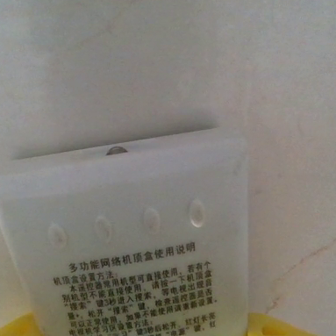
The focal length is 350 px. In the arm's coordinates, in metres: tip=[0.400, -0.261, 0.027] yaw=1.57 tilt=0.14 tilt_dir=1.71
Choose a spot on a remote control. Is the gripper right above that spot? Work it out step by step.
Remote control: pixel (127, 249)
Spot straight below the gripper: (151, 334)
Error right in the image ≈ -0.006 m
Error up in the image ≈ 0.036 m
Image right, in the arm's axes = (cos(yaw), sin(yaw)) = (cos(1.57), sin(1.57)) = (0.001, 1.000)
Image up, in the arm's axes = (-sin(yaw), cos(yaw)) = (-1.000, 0.001)
Move = error right × image right + error up × image up = -0.006 × (0.001, 1.000) + 0.036 × (-1.000, 0.001) = (-0.036, -0.006) m
New position = tip + move = (0.400, -0.261) + (-0.036, -0.006) = (0.364, -0.267) m
Distance to move = √((-0.036)² + (-0.006)²) = 0.036 m
Lined up (within 0.02 m)? 0.036 ≥ 0.02, so no
